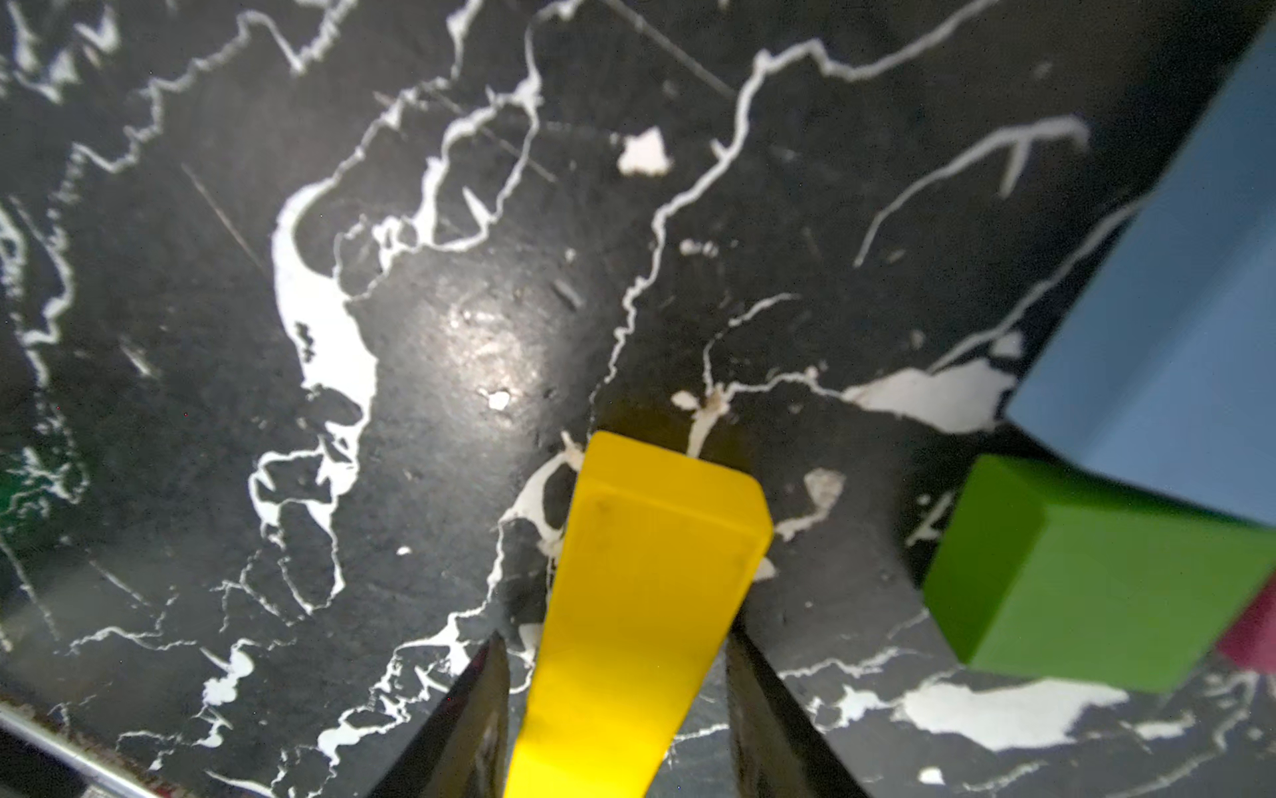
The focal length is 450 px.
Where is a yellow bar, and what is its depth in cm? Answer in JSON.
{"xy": [642, 586], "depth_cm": 7.0}
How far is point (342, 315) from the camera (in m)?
0.073
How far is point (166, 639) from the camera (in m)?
0.114
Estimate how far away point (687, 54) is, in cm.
5.4
